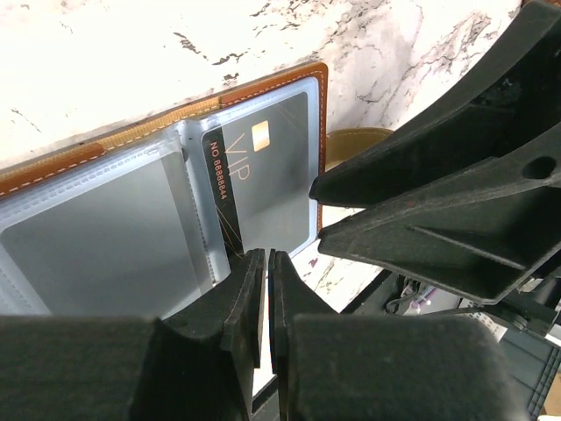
Q: How far back from the lens is the surface at <484, 248>? Roughly is fine.
A: It's about 13 centimeters away.
Q: Could you check if the surface at <464, 177> is closer to the camera than 6.3 centimeters? Yes or no?
A: No
Q: Which is the more faraway one, the surface at <40, 349> or the surface at <526, 104>?
A: The surface at <526, 104> lies farther out.
Q: How far into the scene is the surface at <433, 236>, counting from the camera? Roughly is fine.
A: It's roughly 14 centimeters from the lens.
Q: Of the two, the surface at <497, 164> and the surface at <339, 92>, which is closest to the camera?
A: That would be the surface at <497, 164>.
Q: How far is the surface at <40, 349> located from the surface at <433, 236>? Roughly is fine.
A: Somewhere around 13 centimeters.
